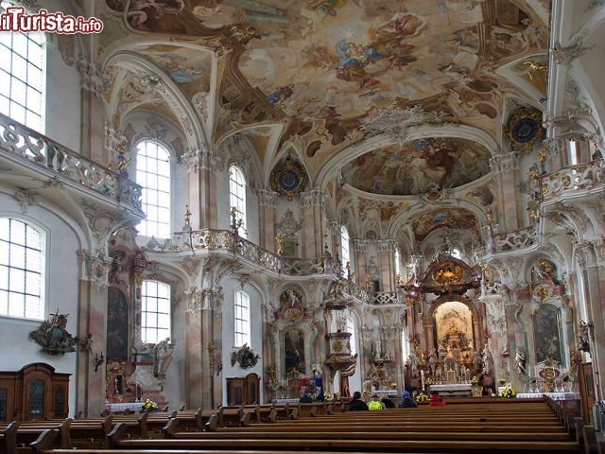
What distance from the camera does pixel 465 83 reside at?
26400 millimetres

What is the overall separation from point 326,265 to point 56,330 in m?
15.7

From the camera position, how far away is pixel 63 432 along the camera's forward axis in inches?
308

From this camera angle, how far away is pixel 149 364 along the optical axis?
21.1m

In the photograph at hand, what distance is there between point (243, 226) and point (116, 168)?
9.12 metres

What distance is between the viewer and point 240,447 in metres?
6.80

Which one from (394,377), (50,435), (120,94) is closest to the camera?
(50,435)

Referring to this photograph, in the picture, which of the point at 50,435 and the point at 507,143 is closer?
the point at 50,435

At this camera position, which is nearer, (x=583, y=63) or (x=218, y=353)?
(x=583, y=63)

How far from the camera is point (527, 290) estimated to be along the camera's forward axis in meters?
27.1

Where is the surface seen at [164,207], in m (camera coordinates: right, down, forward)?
(-4.95, -0.69, 24.21)

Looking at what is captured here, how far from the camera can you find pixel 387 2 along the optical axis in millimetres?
21301

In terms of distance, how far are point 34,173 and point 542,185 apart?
522 inches

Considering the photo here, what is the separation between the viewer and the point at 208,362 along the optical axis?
23.0 meters

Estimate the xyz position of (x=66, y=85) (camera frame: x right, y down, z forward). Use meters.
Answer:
(-6.00, -3.59, 17.24)

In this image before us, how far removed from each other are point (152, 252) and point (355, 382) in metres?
17.2

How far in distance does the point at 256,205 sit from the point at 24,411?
54.2 ft

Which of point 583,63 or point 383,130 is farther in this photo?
point 383,130

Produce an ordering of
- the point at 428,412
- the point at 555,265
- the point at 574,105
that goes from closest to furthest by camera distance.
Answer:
1. the point at 428,412
2. the point at 574,105
3. the point at 555,265

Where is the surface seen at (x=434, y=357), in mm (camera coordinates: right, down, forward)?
(8116, 8000, 41762)

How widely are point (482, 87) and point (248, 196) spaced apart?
10462 mm

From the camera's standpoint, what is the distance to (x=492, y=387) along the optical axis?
36608 millimetres

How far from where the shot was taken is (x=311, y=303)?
29.3m
